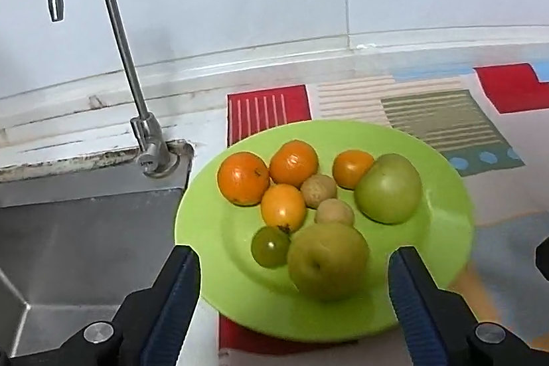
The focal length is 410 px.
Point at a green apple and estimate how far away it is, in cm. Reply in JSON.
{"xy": [326, 255], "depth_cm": 22.5}
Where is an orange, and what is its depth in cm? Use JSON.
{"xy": [241, 174], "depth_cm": 30.6}
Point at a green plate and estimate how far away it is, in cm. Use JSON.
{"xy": [256, 297], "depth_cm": 24.2}
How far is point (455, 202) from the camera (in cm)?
28.7
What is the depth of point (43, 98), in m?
0.45
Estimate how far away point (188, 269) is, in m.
0.11
